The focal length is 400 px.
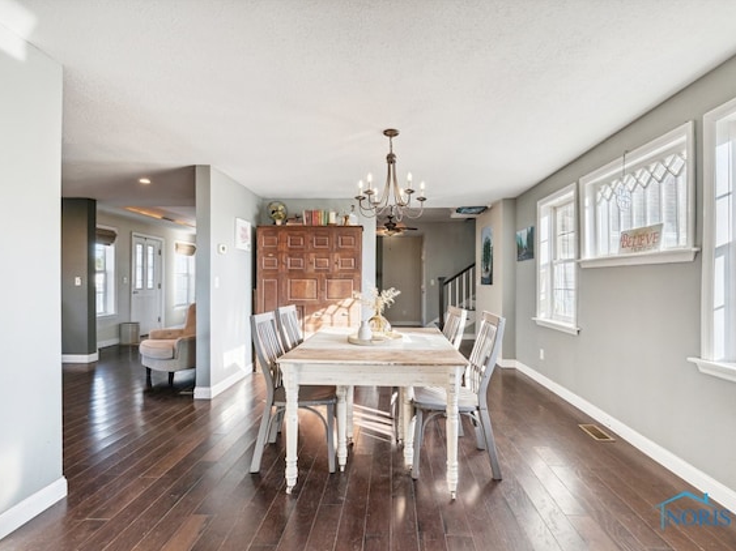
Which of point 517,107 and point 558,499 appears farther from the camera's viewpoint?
point 517,107

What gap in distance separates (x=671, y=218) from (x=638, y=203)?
36 cm

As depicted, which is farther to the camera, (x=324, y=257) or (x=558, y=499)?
(x=324, y=257)

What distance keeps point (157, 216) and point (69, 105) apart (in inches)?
216

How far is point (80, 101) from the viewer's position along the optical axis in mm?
2614

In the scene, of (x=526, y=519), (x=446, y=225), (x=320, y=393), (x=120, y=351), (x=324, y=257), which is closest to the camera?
(x=526, y=519)

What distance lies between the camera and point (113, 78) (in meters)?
2.32

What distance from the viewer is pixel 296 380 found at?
7.36 ft

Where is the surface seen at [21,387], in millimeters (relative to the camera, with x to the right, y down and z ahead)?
(-1670, 540, 1966)

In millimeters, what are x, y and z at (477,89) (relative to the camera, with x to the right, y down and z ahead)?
(661, -1117, 2351)

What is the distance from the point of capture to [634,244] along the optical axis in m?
2.88

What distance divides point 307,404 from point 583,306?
8.83 ft

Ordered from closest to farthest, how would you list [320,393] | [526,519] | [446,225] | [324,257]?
[526,519] < [320,393] < [324,257] < [446,225]

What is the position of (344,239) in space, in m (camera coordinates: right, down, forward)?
(-0.30, -0.47, 5.17)

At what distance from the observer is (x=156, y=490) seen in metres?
2.28

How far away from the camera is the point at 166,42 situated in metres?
1.95

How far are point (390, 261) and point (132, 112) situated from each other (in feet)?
24.9

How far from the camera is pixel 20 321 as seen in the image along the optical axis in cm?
196

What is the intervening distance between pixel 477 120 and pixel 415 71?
0.85 meters

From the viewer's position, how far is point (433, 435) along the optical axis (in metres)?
3.05

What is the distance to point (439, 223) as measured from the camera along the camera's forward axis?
914 centimetres

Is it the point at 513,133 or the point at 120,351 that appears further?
the point at 120,351

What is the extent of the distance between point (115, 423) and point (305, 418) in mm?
1556
